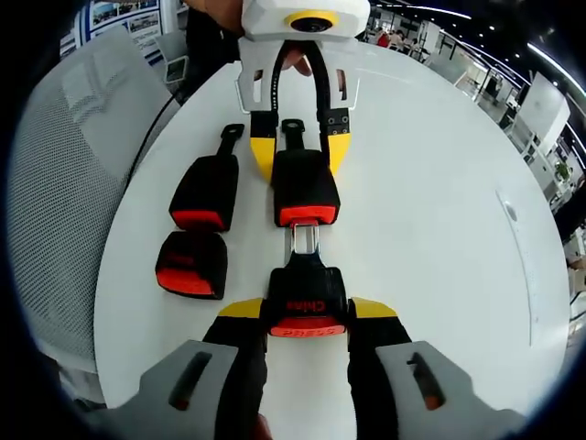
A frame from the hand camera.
**Question:** Camera distance of the spot at (x=338, y=348)?
**Answer:** The depth is 11.2 centimetres.

**Question:** The spot at (x=331, y=198) or the spot at (x=264, y=214), which one's closer?
**Answer:** The spot at (x=331, y=198) sits closer.

**Question:** In three-dimensional space, how far apart are the spot at (x=243, y=93) and the spot at (x=153, y=245)?
**Answer:** 15.1 centimetres

**Question:** The spot at (x=243, y=93): more than 18 centimetres from the lens or not? (yes/no)
**Answer:** No.

**Question:** closer to camera: the spot at (x=228, y=232) or the spot at (x=365, y=73)?
**Answer:** The spot at (x=228, y=232) sits closer.

